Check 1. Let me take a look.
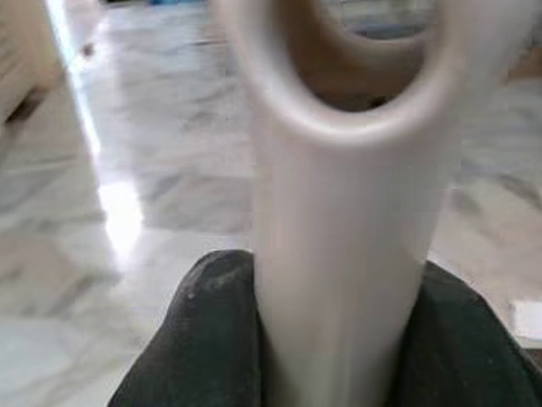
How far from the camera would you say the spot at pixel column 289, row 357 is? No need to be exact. 8 centimetres.
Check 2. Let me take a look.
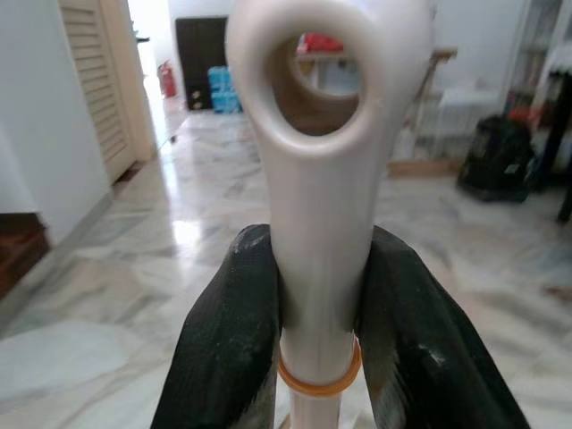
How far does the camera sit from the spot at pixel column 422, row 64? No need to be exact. 7 centimetres.
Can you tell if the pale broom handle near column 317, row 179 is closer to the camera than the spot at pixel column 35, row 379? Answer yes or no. Yes.
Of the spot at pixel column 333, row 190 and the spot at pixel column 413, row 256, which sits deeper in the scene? The spot at pixel column 413, row 256.
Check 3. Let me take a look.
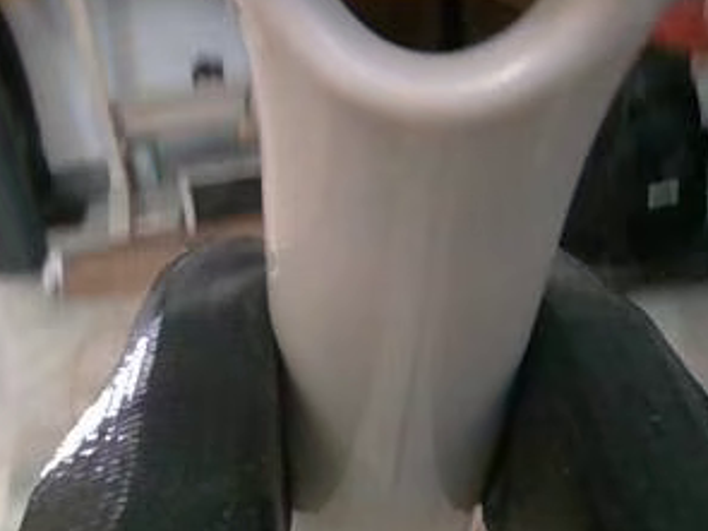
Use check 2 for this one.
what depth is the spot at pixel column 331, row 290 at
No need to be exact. 7 centimetres.
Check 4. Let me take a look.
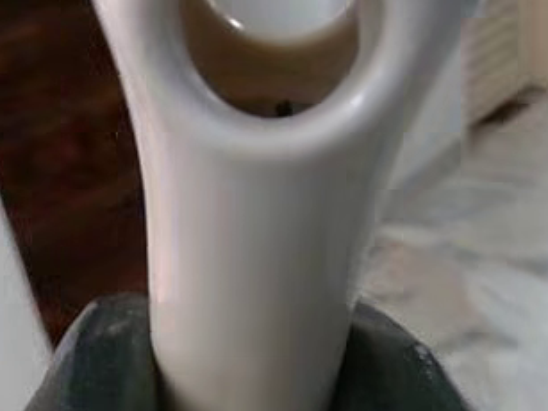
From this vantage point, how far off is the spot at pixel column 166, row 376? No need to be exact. 7 centimetres.
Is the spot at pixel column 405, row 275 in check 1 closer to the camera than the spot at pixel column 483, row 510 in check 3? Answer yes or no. Yes.
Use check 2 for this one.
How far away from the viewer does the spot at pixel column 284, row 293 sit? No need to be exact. 8 centimetres.
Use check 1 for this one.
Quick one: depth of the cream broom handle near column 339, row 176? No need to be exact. 6 centimetres.
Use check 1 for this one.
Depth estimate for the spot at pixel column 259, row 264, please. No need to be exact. 7 centimetres.
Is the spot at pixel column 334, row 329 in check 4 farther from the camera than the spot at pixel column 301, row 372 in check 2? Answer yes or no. No.
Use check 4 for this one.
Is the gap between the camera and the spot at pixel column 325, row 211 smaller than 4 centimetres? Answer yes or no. No.
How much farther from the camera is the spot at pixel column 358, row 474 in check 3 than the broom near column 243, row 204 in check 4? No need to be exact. 2 centimetres.
